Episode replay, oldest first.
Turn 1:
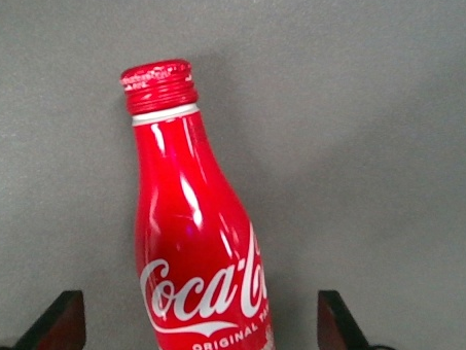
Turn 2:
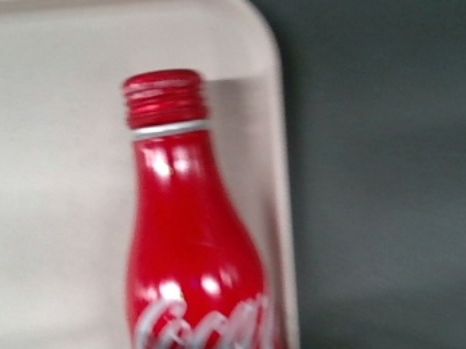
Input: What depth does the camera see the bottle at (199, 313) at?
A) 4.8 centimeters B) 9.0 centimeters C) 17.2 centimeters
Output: C
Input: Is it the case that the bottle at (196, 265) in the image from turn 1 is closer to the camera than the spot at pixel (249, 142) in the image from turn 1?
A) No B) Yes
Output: B
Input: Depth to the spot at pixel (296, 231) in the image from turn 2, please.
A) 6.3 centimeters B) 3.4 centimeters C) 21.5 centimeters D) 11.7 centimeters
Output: C
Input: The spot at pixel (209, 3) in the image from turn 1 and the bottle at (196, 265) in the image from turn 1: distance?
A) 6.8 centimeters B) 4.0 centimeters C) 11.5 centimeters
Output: C
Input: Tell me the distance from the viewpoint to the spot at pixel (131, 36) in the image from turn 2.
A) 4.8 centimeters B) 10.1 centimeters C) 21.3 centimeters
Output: C
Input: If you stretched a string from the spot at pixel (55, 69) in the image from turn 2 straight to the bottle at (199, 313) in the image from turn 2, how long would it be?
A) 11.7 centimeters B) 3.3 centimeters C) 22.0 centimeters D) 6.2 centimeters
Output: A
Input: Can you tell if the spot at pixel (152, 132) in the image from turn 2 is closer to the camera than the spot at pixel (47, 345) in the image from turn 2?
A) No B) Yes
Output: B
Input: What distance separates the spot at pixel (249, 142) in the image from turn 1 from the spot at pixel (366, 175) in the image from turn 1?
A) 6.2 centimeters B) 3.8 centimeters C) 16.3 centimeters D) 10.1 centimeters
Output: A
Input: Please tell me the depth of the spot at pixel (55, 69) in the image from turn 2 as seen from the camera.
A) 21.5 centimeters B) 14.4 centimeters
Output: A
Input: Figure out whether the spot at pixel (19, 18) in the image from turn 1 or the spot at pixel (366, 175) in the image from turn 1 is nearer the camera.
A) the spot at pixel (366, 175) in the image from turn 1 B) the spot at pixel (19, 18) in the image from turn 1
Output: B
